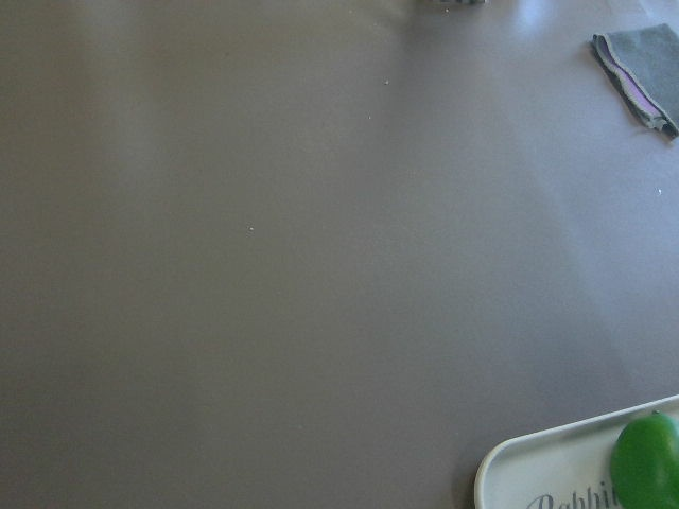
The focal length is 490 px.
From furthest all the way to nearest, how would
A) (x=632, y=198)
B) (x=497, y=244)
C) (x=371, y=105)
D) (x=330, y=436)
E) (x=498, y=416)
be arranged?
(x=632, y=198), (x=371, y=105), (x=497, y=244), (x=498, y=416), (x=330, y=436)

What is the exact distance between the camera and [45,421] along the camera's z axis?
0.834ft

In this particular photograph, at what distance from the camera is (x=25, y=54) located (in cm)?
34.6

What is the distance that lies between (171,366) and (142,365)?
15 mm

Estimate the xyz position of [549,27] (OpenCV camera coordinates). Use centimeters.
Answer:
(21.8, -24.1, 51.3)

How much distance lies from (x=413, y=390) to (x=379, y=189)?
149 mm

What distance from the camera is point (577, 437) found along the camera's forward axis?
32.0cm

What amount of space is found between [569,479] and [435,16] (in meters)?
0.41

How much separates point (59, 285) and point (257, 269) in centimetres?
11.4

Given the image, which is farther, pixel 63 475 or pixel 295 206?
pixel 295 206

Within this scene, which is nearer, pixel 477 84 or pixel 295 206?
pixel 295 206

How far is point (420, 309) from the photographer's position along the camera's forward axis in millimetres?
335

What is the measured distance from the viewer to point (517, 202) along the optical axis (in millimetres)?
398

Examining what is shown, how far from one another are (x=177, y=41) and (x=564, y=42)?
383mm

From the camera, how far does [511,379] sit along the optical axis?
1.079ft

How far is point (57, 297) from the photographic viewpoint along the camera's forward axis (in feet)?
0.93

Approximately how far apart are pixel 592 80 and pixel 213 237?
41.0 cm

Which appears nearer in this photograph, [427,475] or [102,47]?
[427,475]

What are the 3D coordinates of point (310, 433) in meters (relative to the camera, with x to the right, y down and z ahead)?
(-0.017, 0.101, 0.283)

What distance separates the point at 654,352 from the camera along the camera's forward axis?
36.6cm

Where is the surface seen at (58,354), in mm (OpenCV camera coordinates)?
(-154, 53, 269)

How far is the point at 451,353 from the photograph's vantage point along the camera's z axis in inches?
12.84

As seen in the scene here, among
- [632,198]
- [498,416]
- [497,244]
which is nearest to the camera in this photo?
[498,416]
